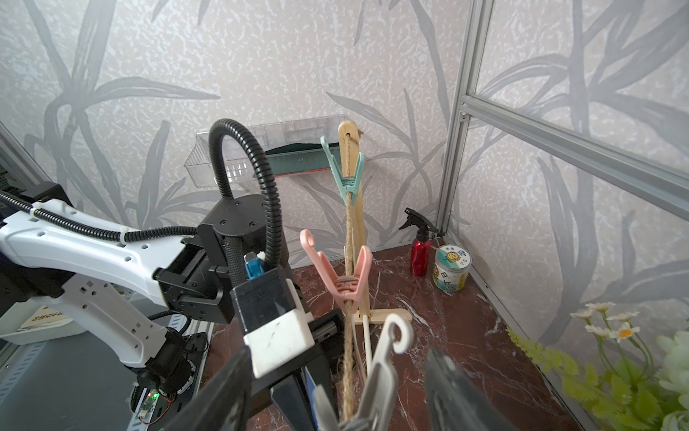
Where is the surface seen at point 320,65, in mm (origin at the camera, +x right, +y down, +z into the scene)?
(-34, -309, 530)

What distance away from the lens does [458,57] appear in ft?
1.85

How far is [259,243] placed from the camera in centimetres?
19.8

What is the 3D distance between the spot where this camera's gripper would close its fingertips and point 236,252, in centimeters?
12.9

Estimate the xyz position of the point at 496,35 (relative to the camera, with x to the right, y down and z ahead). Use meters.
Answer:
(0.328, -0.346, 0.495)

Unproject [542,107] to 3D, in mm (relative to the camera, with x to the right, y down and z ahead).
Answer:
(367, -181, 430)

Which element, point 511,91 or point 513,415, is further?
point 511,91

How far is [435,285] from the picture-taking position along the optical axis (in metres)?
0.66

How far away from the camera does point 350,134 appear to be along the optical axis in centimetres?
32.3

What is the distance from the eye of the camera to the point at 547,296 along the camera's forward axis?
0.49 metres

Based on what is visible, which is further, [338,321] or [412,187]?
[412,187]

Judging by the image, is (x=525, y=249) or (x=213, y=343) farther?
(x=213, y=343)

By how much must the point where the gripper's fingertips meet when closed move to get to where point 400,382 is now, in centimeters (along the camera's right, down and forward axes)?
(13.1, 26.7, 40.2)

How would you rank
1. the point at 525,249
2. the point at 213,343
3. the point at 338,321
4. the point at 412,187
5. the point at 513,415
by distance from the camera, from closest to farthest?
the point at 338,321 < the point at 513,415 < the point at 525,249 < the point at 213,343 < the point at 412,187

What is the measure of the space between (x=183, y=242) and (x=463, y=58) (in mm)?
660

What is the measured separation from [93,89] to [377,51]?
0.59 metres

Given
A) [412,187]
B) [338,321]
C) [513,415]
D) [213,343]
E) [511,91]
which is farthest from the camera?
[412,187]

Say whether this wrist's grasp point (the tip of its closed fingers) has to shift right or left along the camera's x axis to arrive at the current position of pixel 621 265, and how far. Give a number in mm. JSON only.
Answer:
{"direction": "right", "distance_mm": 423}

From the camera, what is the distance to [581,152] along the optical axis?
0.35m

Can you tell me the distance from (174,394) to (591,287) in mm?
814

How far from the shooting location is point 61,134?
1.721ft

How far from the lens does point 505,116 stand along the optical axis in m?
0.47

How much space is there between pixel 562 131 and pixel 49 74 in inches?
36.63

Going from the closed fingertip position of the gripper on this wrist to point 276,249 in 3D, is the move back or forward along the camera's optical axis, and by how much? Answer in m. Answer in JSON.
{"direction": "forward", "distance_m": 0.076}

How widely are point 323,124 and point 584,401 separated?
58.6cm

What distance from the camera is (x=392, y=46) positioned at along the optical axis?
0.53 metres

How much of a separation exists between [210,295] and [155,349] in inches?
13.20
